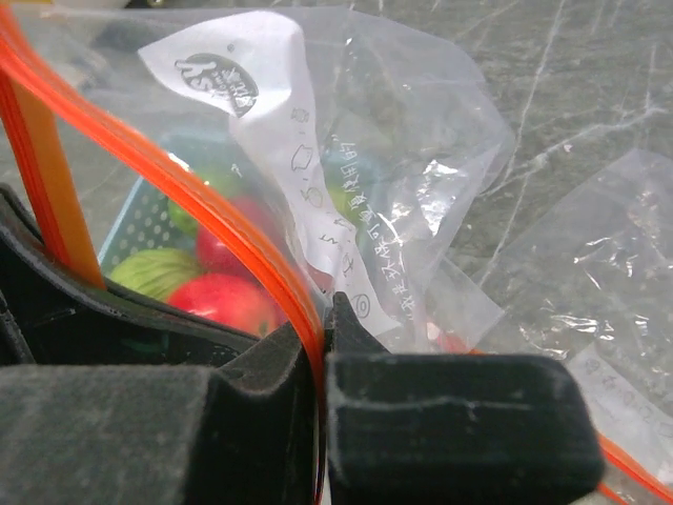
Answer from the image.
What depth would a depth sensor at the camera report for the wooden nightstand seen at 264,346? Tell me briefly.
I can't answer that: there isn't a wooden nightstand in the photo.
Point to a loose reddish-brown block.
I'd need a view that shows the loose reddish-brown block, and this one doesn't.
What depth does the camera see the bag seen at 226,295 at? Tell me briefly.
Approximately 0.271m.
